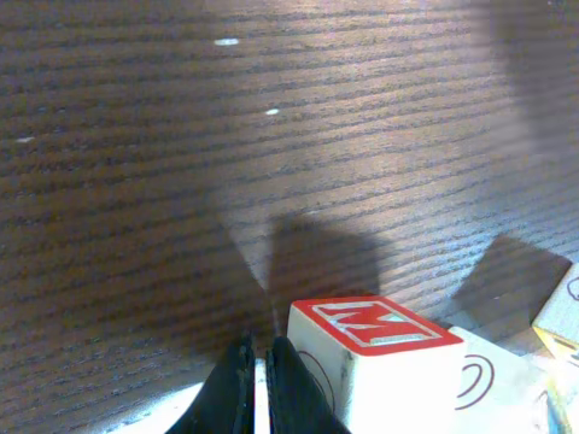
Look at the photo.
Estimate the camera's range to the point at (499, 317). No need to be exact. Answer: Around 144 millimeters.
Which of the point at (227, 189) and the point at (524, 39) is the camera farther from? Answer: The point at (524, 39).
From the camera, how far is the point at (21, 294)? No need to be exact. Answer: Around 73 millimeters.
